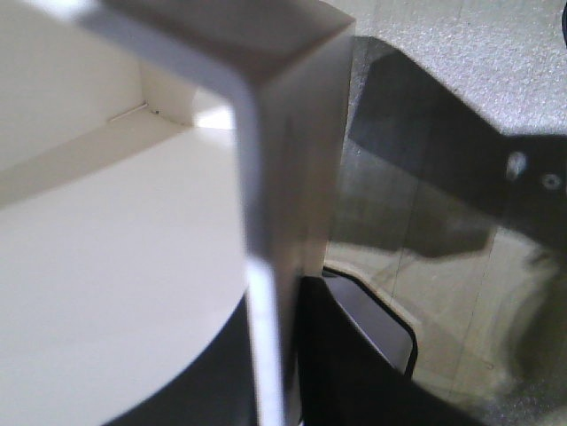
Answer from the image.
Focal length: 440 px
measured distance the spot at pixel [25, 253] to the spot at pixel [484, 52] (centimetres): 61.7
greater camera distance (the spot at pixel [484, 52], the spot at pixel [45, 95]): spot at pixel [484, 52]
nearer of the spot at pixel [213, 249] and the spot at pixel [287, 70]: spot at pixel [287, 70]
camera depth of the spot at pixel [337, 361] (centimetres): 8.4
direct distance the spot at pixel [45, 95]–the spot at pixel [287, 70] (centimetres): 37.7
